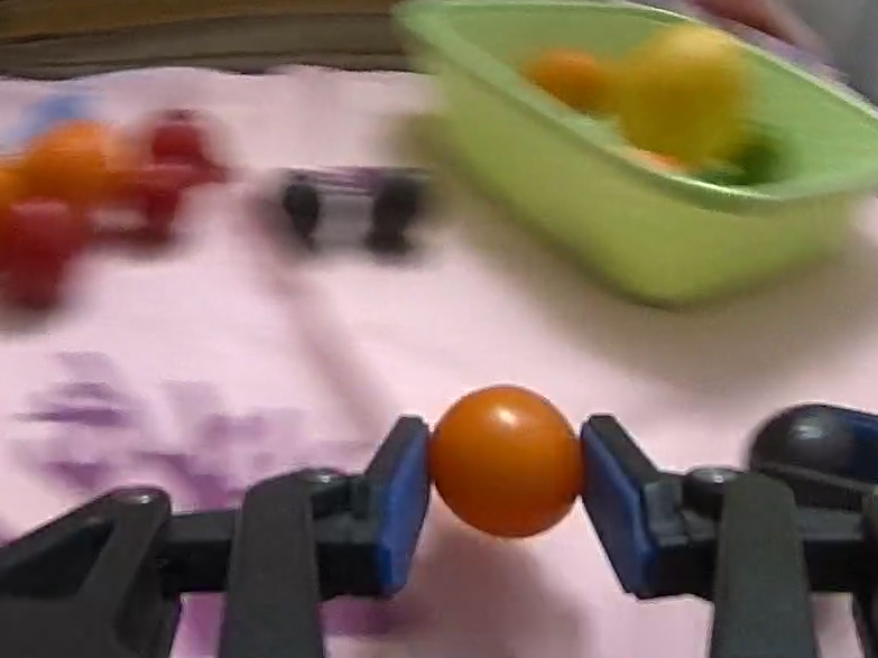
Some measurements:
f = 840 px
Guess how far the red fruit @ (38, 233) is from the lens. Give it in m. 0.192 m
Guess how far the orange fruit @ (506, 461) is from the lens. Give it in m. 0.135 m
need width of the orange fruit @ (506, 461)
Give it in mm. 27 mm
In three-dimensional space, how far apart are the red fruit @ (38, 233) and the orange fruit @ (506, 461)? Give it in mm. 140 mm
